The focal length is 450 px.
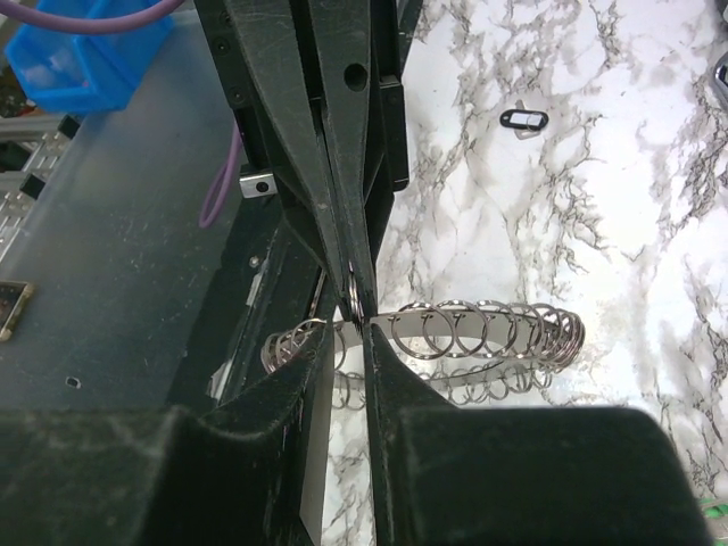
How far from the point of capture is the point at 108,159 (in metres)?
0.659

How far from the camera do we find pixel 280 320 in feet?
1.458

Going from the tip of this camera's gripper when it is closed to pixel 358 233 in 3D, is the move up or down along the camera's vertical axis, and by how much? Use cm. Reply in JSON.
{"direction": "up", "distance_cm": 3.4}

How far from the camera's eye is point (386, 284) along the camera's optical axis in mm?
424

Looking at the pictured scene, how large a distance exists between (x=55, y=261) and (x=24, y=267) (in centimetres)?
5.7

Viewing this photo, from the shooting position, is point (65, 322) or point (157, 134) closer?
point (65, 322)

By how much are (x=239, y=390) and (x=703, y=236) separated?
0.421 meters

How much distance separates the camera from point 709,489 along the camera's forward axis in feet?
0.937

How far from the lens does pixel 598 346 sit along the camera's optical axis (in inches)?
13.49

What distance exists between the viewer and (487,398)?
13.86 inches

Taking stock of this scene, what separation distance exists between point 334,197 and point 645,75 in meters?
0.436

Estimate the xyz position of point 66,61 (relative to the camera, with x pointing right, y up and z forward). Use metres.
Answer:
(-0.453, 0.322, 0.665)

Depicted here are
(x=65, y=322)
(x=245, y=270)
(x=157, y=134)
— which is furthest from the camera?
(x=157, y=134)

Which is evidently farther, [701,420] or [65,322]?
[65,322]

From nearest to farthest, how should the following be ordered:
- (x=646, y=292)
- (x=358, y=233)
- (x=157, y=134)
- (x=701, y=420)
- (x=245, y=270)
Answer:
(x=358, y=233) → (x=701, y=420) → (x=646, y=292) → (x=245, y=270) → (x=157, y=134)

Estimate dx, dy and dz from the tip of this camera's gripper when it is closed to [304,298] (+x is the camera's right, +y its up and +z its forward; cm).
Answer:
(-5.7, -0.3, 29.9)

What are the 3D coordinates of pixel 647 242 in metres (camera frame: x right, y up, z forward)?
(0.231, 0.027, 0.365)

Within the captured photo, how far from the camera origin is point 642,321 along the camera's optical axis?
0.341 meters

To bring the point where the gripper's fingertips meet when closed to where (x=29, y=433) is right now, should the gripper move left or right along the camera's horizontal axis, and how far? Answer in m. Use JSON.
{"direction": "left", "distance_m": 0.020}

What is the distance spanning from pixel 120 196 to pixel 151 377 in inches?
11.31

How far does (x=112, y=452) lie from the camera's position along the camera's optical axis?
33 mm

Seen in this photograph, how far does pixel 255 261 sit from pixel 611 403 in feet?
1.169

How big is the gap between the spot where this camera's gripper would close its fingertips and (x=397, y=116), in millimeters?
98

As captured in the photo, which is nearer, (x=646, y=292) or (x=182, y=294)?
(x=646, y=292)

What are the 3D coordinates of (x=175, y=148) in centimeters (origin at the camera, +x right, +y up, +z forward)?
(-26.6, 17.7, 61.7)

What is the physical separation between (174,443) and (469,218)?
0.413 m

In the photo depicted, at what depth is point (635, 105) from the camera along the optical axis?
1.390ft
